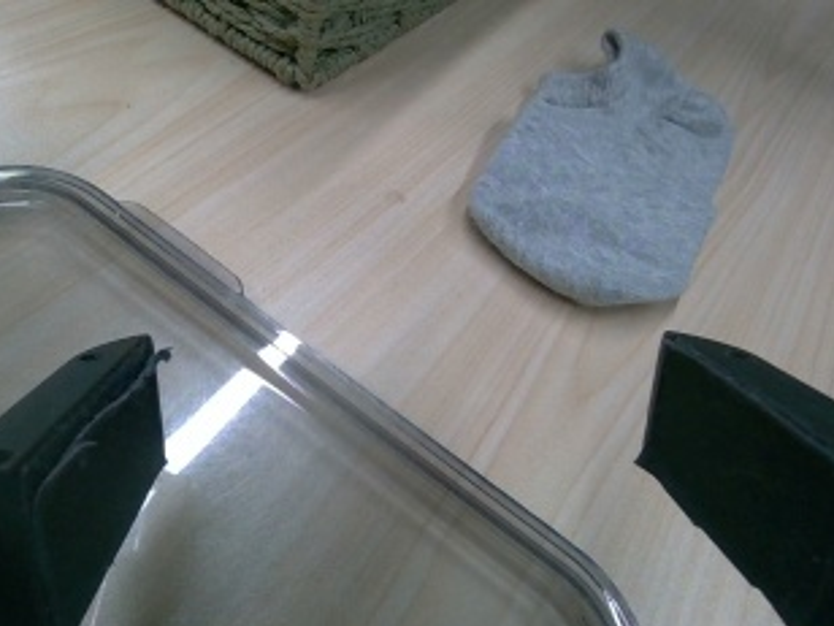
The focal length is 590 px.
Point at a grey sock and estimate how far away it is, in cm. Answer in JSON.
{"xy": [591, 201], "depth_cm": 20.0}
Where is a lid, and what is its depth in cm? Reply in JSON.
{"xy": [323, 537], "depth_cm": 12.5}
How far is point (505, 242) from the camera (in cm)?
17.9
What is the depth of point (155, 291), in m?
0.150
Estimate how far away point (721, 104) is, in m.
0.257
